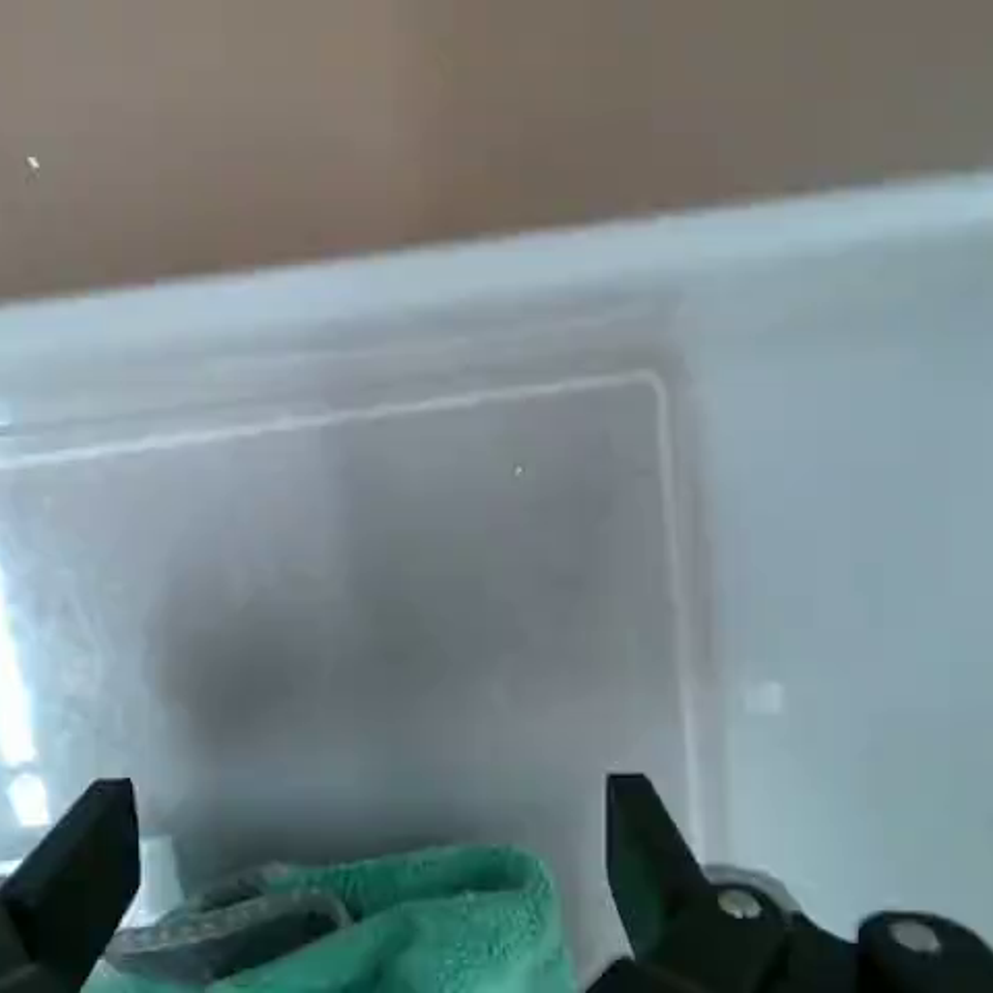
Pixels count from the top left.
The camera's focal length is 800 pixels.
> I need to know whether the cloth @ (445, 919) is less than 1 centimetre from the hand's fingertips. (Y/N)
N
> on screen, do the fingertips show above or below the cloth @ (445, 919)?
above
